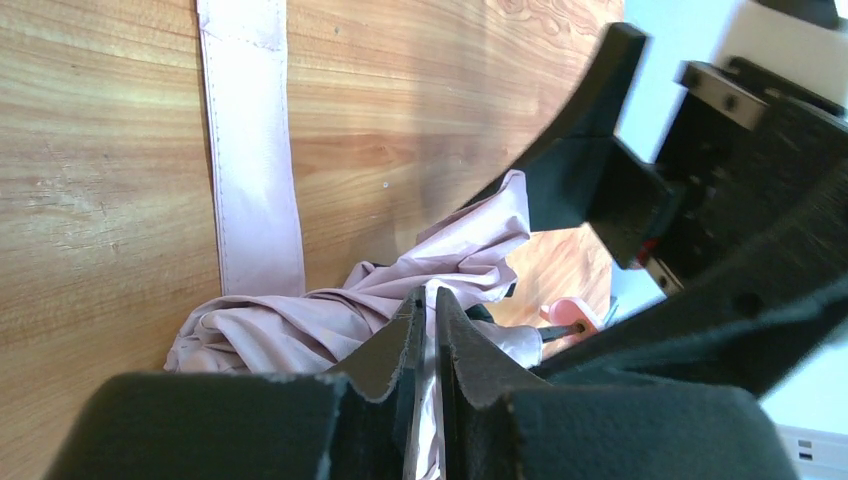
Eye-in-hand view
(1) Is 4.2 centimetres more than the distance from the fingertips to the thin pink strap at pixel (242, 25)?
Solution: No.
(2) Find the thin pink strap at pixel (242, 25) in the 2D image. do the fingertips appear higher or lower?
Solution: Lower.
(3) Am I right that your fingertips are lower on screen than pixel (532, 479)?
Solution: No.
